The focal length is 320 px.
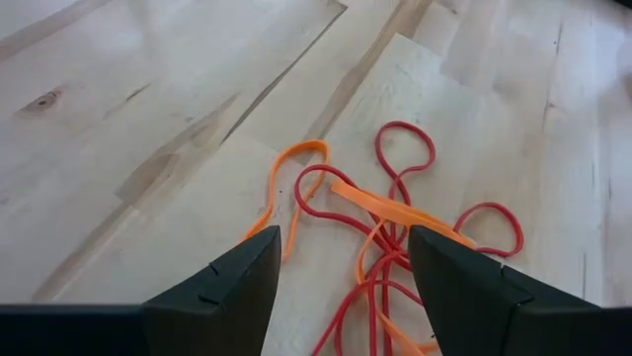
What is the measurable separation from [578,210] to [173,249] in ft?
0.790

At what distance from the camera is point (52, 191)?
0.140m

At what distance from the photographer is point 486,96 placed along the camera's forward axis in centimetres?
24.2

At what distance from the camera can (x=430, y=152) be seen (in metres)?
0.200

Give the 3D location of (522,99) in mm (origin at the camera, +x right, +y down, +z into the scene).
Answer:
(161, -65, 250)

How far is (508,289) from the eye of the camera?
0.064 metres

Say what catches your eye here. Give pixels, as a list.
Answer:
- bands (385, 232)

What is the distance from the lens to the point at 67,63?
174mm

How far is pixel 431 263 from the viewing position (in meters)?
0.090

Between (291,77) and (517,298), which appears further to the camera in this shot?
(291,77)

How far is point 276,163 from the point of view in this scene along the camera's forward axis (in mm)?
171

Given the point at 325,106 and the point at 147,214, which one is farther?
the point at 325,106

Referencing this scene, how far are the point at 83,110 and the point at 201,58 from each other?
7.2cm

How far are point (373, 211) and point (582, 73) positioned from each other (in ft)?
0.916

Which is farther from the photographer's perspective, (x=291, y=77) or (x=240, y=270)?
(x=291, y=77)

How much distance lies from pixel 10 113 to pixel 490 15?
37.3 centimetres

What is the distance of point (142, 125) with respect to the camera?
166 millimetres

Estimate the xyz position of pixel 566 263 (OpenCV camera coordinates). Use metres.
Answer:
(0.142, 0.047, 0.182)
